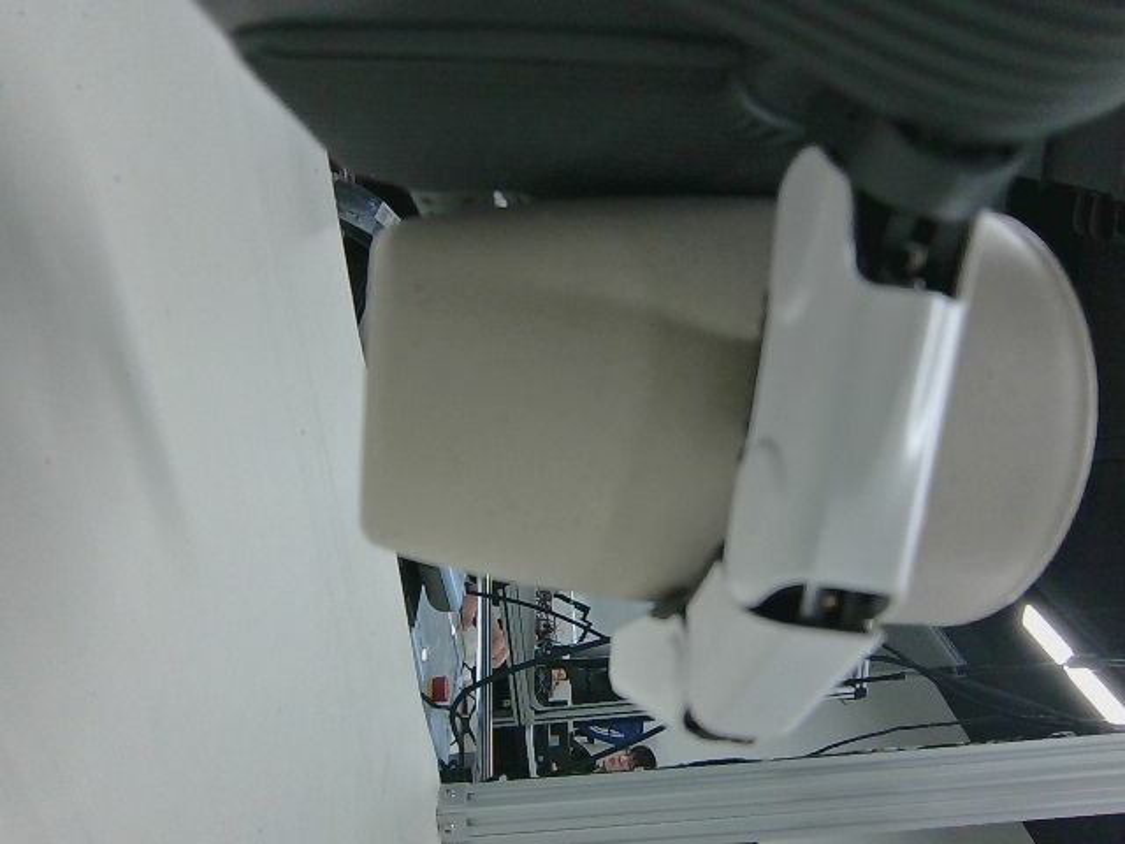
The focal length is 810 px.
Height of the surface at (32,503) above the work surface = 0.0 centimeters
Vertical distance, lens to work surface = 14.4 centimeters
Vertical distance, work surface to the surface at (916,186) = 17.3 centimeters
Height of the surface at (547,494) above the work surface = 14.0 centimeters
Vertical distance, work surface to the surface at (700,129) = 15.9 centimeters
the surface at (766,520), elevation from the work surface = 16.2 centimeters
